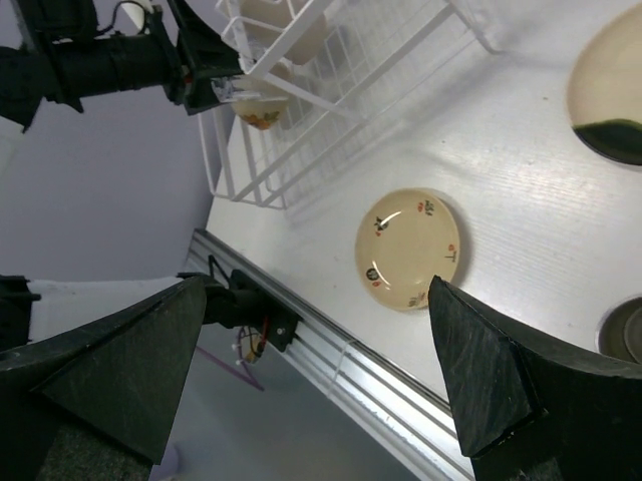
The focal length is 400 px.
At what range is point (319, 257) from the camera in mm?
612

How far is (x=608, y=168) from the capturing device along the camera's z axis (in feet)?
1.184

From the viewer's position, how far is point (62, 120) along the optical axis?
2.165 feet

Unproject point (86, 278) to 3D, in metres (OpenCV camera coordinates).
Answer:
(-0.477, 0.078, 0.771)

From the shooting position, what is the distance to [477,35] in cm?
41.0

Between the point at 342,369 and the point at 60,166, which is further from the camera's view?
the point at 60,166

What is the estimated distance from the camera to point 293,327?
2.057 ft

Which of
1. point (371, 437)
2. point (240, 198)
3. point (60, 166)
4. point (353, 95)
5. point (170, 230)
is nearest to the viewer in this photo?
point (353, 95)

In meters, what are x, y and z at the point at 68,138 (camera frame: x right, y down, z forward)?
(-0.449, -0.173, 0.674)

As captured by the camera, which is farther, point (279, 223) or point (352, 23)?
point (279, 223)

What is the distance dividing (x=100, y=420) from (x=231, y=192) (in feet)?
1.813

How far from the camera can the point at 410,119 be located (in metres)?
0.518

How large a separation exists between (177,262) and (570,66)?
2.634 feet

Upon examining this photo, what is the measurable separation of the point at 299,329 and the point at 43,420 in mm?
568

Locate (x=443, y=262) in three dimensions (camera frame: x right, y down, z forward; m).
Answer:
(0.134, 0.027, 0.460)

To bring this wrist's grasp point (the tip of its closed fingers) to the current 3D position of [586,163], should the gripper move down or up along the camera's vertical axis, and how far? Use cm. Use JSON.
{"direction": "up", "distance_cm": 9.0}

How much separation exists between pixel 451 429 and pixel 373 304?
17.5 cm

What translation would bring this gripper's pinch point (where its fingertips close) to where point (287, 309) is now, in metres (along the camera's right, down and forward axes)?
(-0.061, 0.095, 0.488)

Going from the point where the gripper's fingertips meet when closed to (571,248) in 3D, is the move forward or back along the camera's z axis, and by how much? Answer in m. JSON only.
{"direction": "forward", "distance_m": 0.227}

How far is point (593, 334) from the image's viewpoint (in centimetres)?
35.7

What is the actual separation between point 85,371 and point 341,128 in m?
0.566

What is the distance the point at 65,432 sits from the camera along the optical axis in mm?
72

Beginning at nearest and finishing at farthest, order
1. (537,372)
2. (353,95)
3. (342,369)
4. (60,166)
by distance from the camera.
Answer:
(537,372) < (353,95) < (342,369) < (60,166)

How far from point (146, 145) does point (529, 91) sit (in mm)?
668

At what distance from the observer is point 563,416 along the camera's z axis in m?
0.063

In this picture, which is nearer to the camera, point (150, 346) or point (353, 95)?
point (150, 346)

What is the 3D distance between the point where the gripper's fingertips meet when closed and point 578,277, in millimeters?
327
